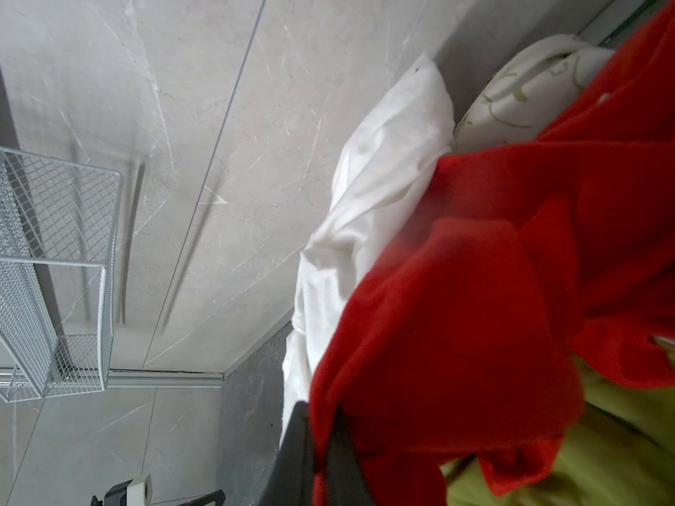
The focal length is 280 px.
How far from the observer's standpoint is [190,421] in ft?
2.711

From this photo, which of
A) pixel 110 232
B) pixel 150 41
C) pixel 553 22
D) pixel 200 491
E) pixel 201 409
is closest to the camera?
pixel 150 41

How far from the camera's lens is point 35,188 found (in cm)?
26.7

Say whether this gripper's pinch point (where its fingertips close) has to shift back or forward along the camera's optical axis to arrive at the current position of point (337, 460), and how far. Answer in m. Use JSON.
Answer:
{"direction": "back", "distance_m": 0.027}

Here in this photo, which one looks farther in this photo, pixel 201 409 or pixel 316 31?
pixel 201 409

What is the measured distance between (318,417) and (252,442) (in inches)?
24.76

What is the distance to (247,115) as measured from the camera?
0.861 feet

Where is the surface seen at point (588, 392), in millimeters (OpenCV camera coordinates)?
(118, 62, 144)

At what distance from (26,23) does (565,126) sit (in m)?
0.335

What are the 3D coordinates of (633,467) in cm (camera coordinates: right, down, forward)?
(11.8, 8.1, 12.3)

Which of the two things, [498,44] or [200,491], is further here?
[200,491]

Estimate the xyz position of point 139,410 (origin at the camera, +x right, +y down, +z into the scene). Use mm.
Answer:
(-566, 422, 771)

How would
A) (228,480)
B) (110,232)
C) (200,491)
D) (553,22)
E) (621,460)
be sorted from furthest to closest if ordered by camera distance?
(200,491)
(228,480)
(553,22)
(110,232)
(621,460)

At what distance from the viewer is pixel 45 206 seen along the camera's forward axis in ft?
0.941

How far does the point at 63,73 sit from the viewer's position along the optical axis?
20.9 centimetres

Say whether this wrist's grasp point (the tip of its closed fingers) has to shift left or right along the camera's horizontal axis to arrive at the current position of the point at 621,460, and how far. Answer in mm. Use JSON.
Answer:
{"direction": "right", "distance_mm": 124}

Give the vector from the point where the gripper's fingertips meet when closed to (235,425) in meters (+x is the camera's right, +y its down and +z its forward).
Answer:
(-0.249, 0.353, 0.597)

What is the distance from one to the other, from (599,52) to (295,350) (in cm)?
22.5

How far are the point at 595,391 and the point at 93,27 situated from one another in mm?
368

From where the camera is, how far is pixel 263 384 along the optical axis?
23.58 inches

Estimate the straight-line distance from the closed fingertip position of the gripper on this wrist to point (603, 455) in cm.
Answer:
13.0

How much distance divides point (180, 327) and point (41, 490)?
49.0 cm

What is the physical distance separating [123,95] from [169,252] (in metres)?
0.220

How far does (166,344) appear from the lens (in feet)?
2.168

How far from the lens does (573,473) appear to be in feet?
0.450

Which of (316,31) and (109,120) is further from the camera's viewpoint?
(109,120)

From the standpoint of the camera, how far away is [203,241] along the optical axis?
0.390 meters
